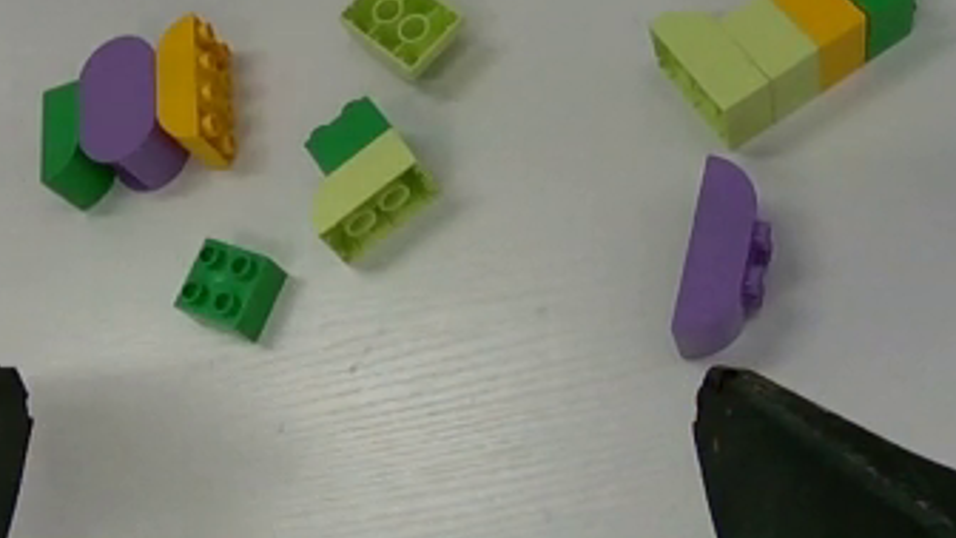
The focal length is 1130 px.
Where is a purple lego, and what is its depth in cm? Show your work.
Location: (726, 246)
Edge pixels: (708, 356), (745, 178)
Span in the image = √((745 - 708)² + (356 - 178)²) = 182 px
Physical span ≈ 6.0 cm
Distance from the camera = focal length · physical span / span in the image = 1130 · 6.0 / 182 = 37.3 cm
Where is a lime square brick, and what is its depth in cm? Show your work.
Location: (701, 61)
Edge pixels: (663, 14), (761, 129)
Span in the image = √((761 - 663)² + (129 - 14)²) = 151 px
Physical span ≈ 5.3 cm
Distance from the camera = focal length · physical span / span in the image = 1130 · 5.3 / 151 = 39.7 cm
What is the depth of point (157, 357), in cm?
46.0
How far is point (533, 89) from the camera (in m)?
0.444
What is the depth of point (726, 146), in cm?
40.4
